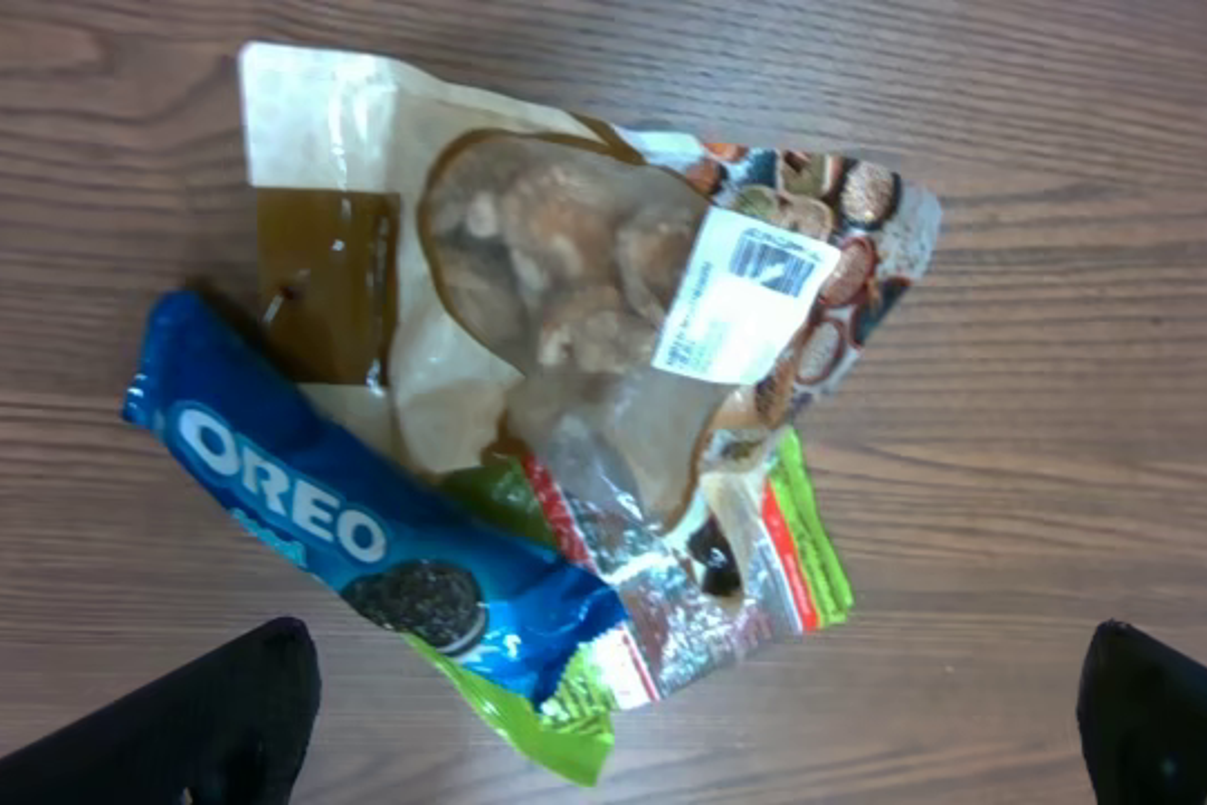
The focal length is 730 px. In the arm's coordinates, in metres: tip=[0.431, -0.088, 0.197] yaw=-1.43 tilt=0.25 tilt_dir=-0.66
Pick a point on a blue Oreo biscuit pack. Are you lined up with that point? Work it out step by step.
Blue Oreo biscuit pack: at (434, 573)
Spot straight below the gripper: (613, 405)
Error right in the image ≈ -0.057 m
Error up in the image ≈ -0.056 m
Image right, in the arm's axes = (cos(yaw), sin(yaw)) = (cos(-1.43), sin(-1.43)) = (0.140, -0.990)
Image up, in the arm's axes = (-sin(yaw), cos(yaw)) = (0.990, 0.140)
Move = error right × image right + error up × image up = -0.057 × (0.140, -0.990) + (-0.056) × (0.990, 0.140) = (-0.063, 0.049) m
New position = tip + move = (0.431, -0.088) + (-0.063, 0.049) = (0.368, -0.039) m
Distance to move = √((-0.063)² + 0.049²) = 0.080 m
Lined up (within 0.02 m)? 0.080 ≥ 0.02, so no
